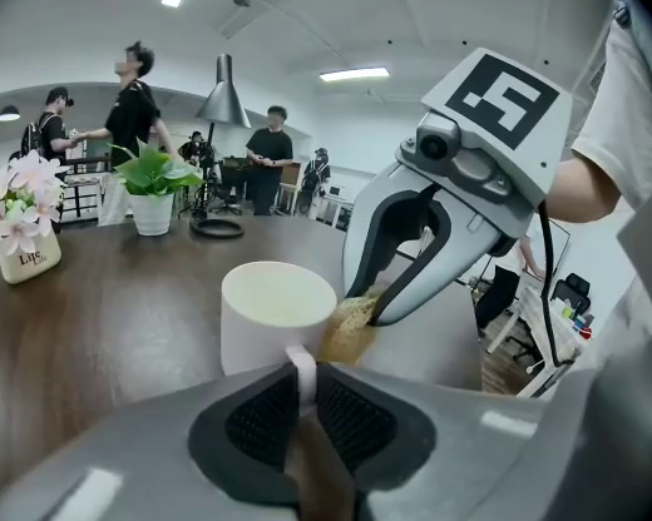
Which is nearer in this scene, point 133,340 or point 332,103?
point 133,340

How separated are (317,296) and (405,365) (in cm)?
16.8

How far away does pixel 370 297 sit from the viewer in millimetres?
129

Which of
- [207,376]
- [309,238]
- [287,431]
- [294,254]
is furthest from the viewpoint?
[309,238]

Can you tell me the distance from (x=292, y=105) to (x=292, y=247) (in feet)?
14.799

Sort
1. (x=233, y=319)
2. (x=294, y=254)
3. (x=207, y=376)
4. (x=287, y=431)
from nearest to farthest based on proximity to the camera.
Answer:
(x=287, y=431) < (x=233, y=319) < (x=207, y=376) < (x=294, y=254)

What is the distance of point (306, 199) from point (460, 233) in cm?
289.1

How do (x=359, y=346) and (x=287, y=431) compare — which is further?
(x=359, y=346)

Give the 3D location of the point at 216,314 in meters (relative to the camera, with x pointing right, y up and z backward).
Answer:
(-0.132, -0.066, -0.201)

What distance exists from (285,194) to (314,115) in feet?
6.764

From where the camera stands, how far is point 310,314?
0.118 metres

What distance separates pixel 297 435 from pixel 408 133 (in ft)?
13.992

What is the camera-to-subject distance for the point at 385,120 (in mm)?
3301

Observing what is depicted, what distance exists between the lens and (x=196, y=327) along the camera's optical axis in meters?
0.172

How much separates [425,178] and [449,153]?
25 millimetres

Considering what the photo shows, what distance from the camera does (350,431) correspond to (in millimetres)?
70

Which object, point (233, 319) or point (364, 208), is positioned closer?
point (233, 319)

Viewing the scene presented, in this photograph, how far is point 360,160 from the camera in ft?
12.321

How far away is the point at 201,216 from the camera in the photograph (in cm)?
48.6

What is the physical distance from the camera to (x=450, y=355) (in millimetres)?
245

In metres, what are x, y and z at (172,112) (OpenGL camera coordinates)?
(-3.074, 3.195, -2.618)

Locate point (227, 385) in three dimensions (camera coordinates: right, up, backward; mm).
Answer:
(-41, -54, -66)

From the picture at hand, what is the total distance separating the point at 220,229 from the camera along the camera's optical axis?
46.6 cm
